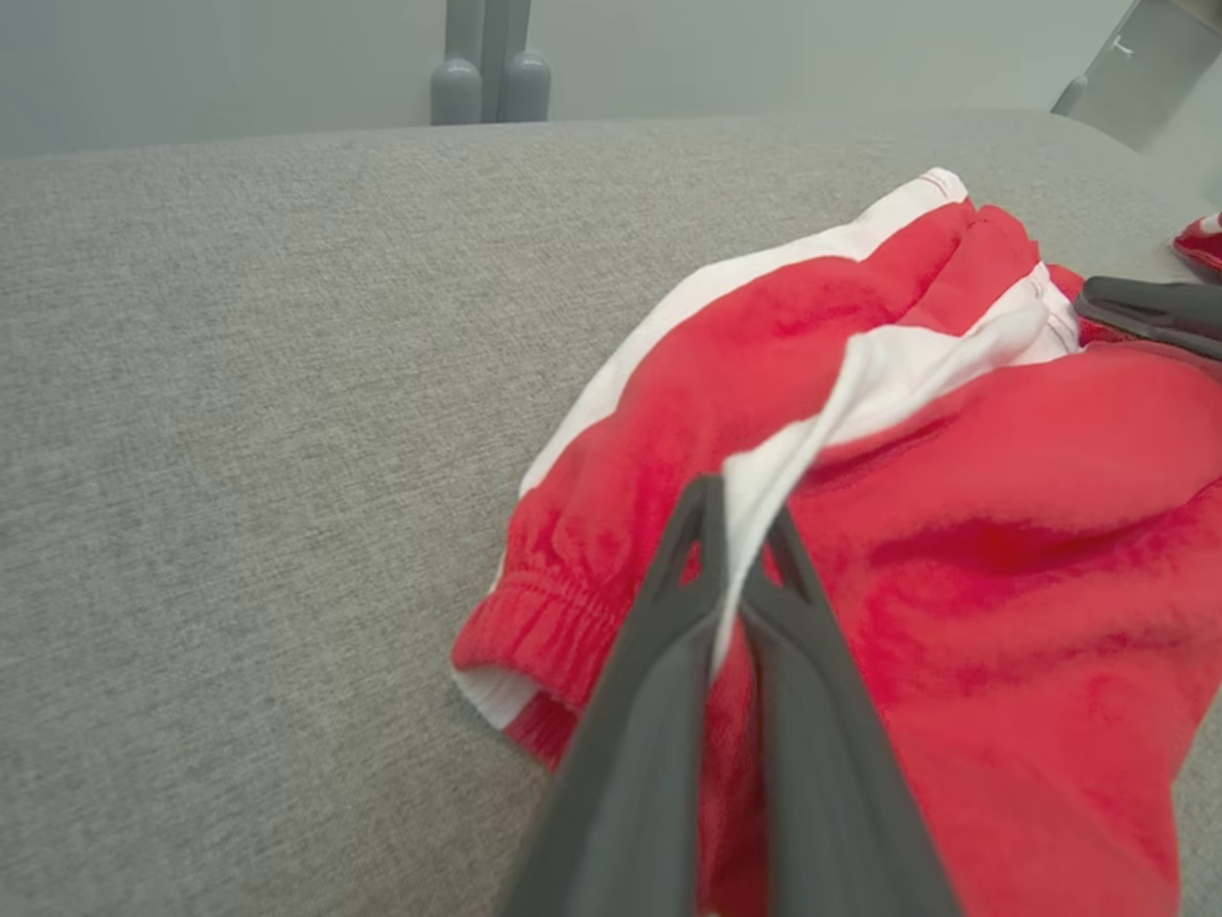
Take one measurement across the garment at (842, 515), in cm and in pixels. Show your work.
Actual size ≈ 17.1 cm
Edges: (587, 385), (1208, 702)
Size in the image = sqrt((1208 - 587)^2 + (702 - 385)^2) = 697 px
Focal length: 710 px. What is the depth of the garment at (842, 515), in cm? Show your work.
Distance from the camera = focal length * actual size / size in the image = 710 * 17.1 / 697 = 17.4 cm
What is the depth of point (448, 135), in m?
0.268
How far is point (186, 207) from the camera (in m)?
0.202
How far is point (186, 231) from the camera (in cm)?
19.4
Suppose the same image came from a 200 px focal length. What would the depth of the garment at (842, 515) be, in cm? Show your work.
Distance from the camera = focal length * actual size / size in the image = 200 * 17.1 / 697 = 4.9 cm
